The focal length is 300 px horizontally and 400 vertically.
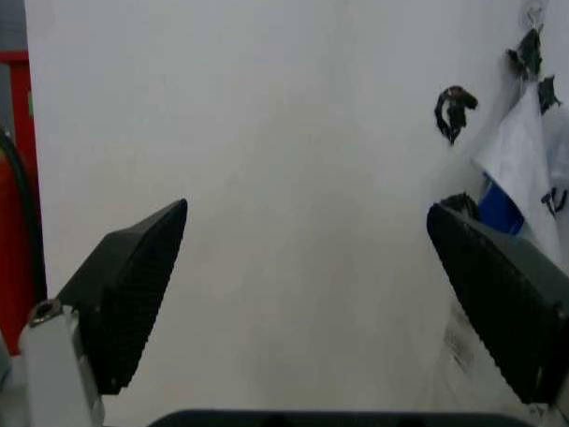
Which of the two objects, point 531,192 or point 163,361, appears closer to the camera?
point 531,192

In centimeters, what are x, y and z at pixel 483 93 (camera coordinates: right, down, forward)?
(31.4, -14.2, 48.0)

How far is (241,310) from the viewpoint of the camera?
1.750ft

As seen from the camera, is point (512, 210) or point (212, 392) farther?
point (212, 392)

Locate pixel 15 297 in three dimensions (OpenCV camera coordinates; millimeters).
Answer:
(-473, 110, 531)

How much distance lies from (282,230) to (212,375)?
0.236 meters

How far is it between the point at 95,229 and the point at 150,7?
0.950 ft

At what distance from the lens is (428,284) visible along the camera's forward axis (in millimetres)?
523

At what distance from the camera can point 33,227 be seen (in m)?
0.521

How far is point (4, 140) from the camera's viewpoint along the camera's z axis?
0.512 m

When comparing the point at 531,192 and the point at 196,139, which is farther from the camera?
the point at 196,139

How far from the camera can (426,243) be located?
1.682 feet

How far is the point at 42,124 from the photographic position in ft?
1.622

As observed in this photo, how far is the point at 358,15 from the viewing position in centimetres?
46.6

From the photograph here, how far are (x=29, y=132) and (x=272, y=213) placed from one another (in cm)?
57.1

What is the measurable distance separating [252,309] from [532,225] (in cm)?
41.7

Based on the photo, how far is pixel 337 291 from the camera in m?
0.526

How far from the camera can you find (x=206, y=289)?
0.530 metres

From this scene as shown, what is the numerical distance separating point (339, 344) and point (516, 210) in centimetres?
31.1

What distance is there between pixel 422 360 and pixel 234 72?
489 mm

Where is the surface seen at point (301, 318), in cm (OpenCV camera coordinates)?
(3.1, 13.8, 53.3)
